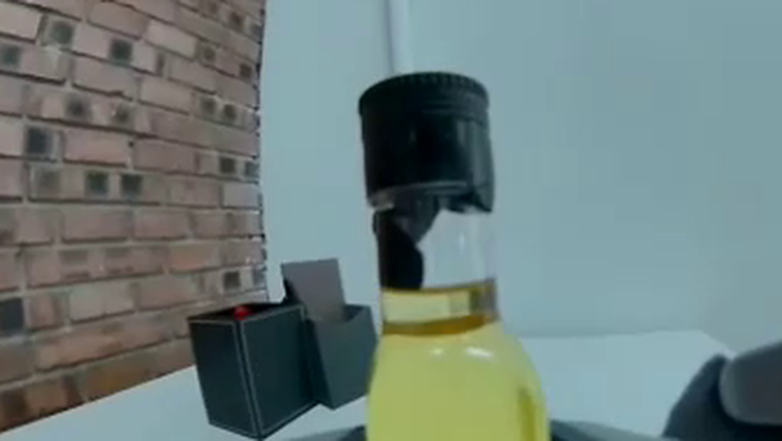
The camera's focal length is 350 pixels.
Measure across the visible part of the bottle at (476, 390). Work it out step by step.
True size ≈ 4.4 cm
Edge pixels: (369, 392), (538, 389)
Size in the image = √((538 − 369)² + (392 − 389)²) = 169 px
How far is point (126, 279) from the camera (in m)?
0.446
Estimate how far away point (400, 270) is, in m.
0.087
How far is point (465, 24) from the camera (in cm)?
55.0
